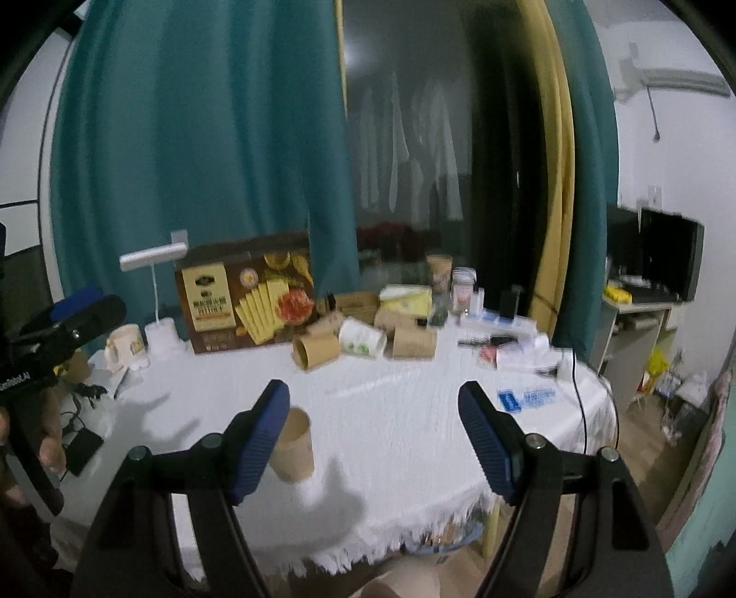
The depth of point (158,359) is 561 millimetres.
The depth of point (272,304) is 620 millimetres.
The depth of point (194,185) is 560 millimetres.
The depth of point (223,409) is 427 millimetres.
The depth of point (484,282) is 1321 millimetres.
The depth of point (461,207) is 1371 millimetres.
